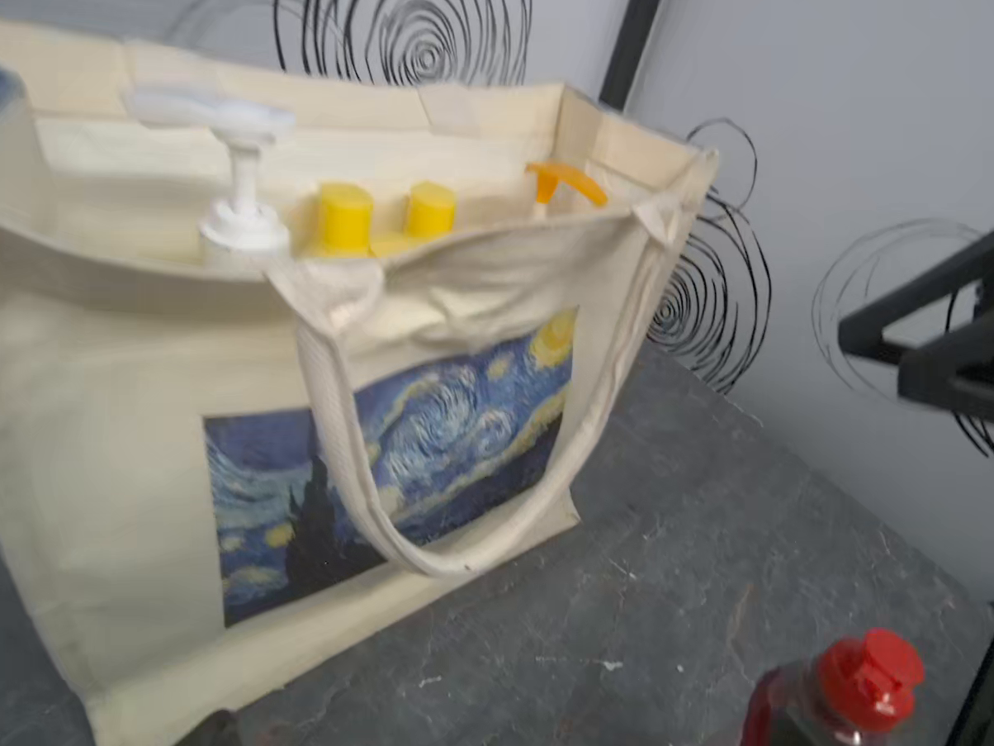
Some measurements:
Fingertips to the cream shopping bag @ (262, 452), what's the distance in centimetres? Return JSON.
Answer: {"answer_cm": 16.1}
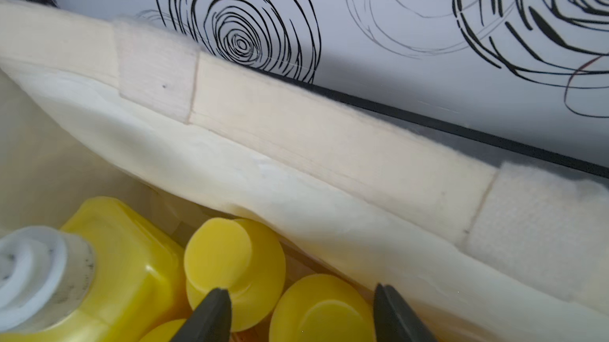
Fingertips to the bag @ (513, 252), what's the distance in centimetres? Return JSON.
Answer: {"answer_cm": 7.6}
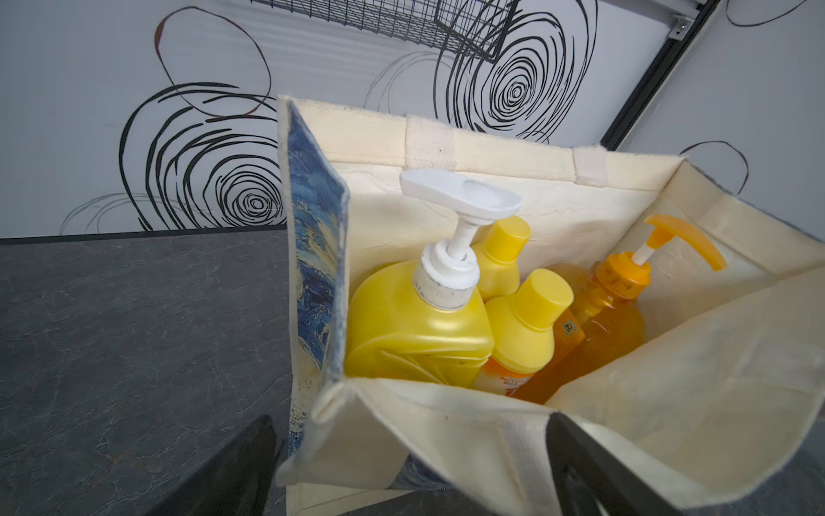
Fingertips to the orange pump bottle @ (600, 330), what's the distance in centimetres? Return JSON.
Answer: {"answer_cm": 22.4}
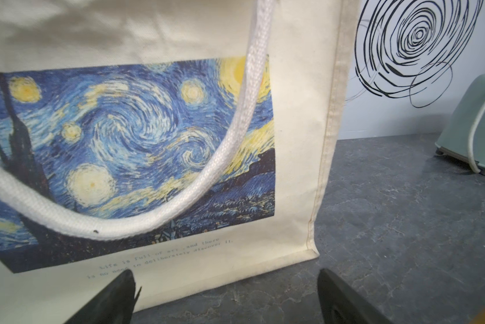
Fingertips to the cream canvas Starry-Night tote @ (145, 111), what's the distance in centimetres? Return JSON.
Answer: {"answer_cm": 11.8}
